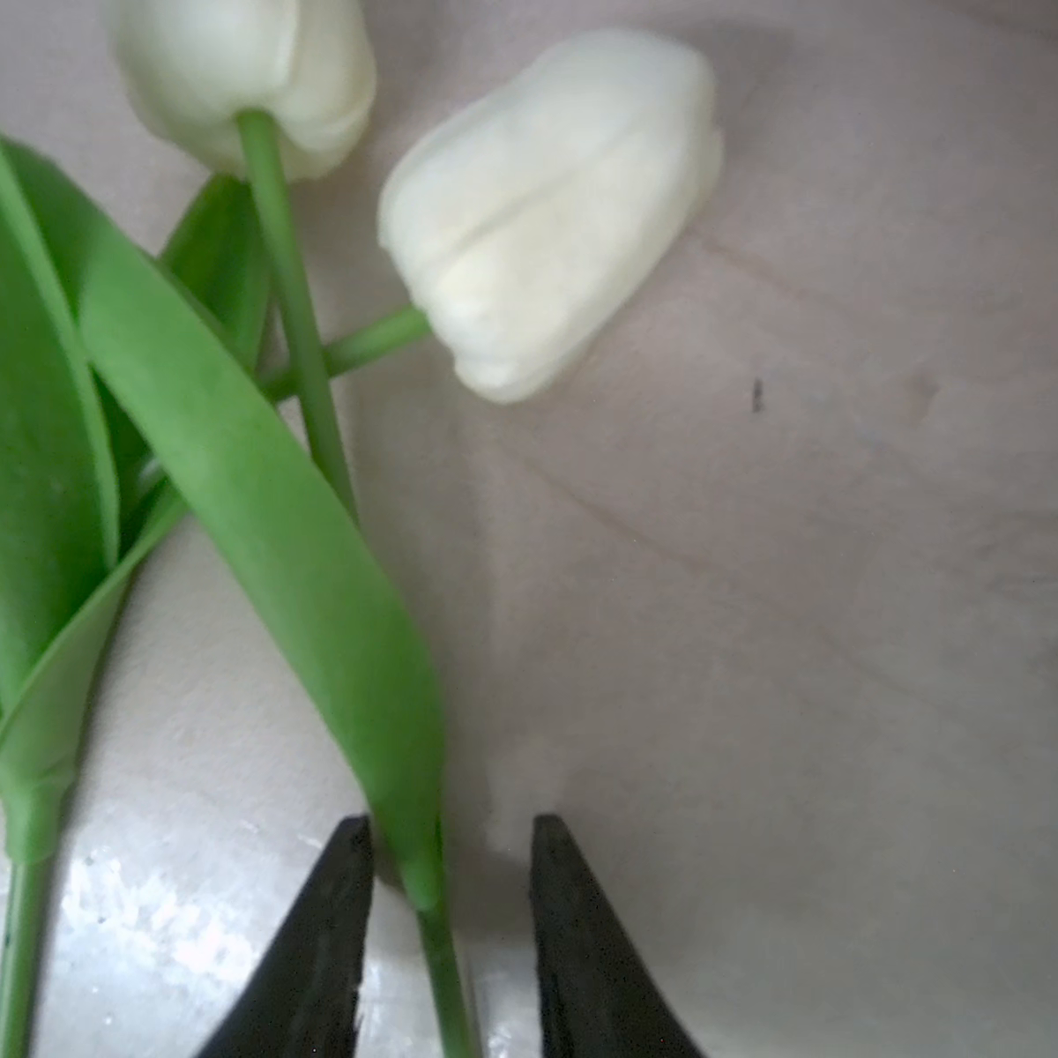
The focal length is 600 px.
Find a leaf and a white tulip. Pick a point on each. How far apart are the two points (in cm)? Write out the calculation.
Leaf: pixel (20, 391), depth ~ 6.7 cm
White tulip: pixel (214, 60), depth ~ 7.4 cm
Difference in the image plane ~ 4.4 cm
Depth difference = 7.4 - 6.7 = 0.7 cm
Straight-line distance = sqrt(difference in the image plane**2 + depth difference**2) = sqrt(4.4**2 + 0.7**2) = 4.5 cm
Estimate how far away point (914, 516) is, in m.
0.093
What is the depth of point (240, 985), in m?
0.101
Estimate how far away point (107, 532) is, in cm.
8.4
